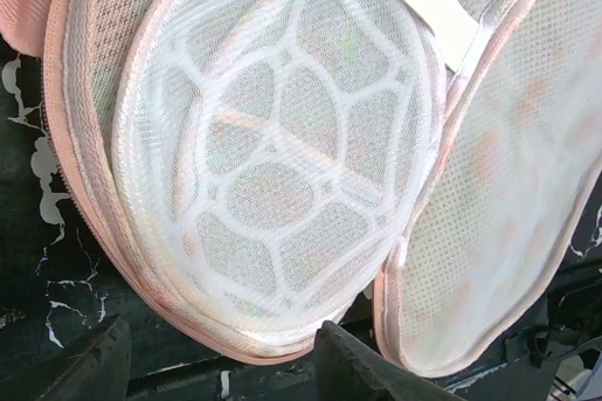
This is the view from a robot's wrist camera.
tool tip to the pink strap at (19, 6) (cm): 11
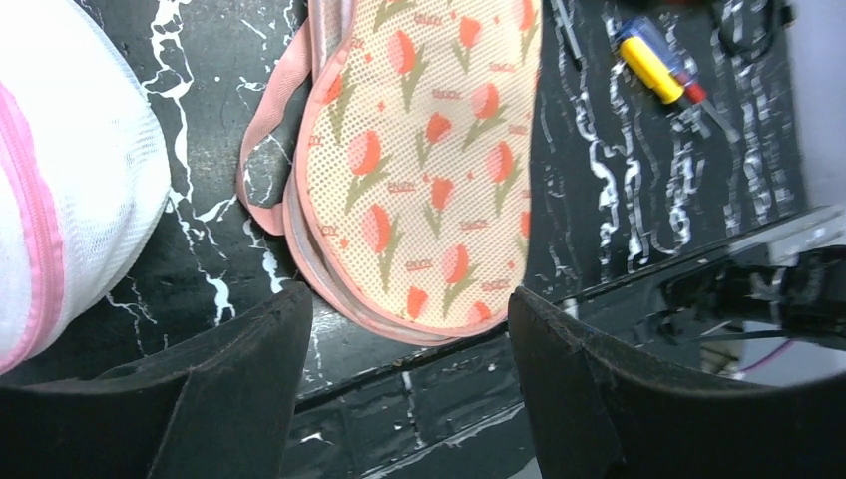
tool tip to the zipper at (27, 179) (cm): 13
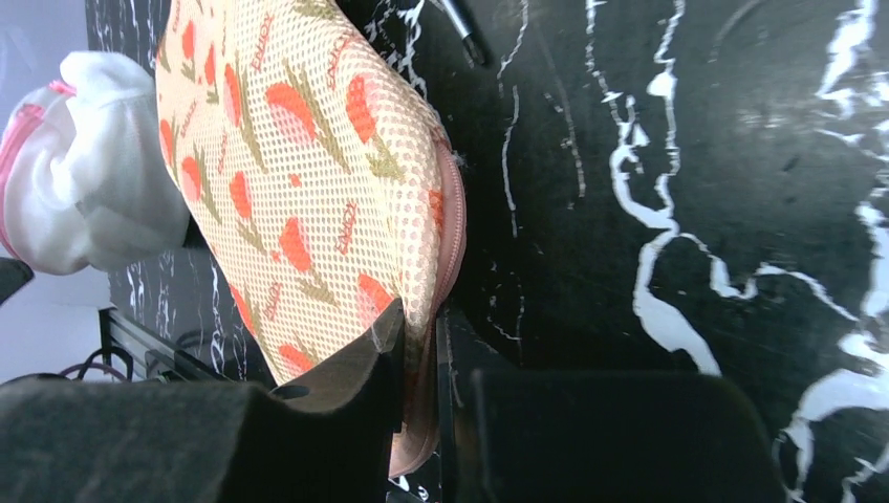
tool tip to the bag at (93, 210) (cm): 29
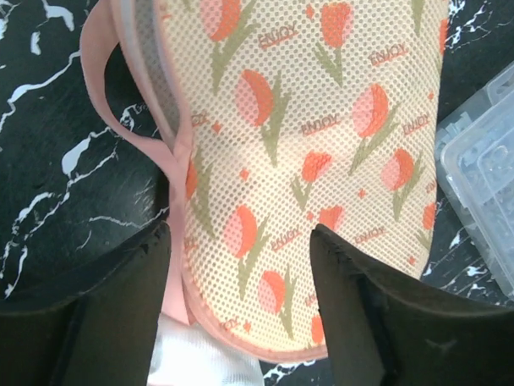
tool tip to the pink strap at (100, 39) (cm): 13
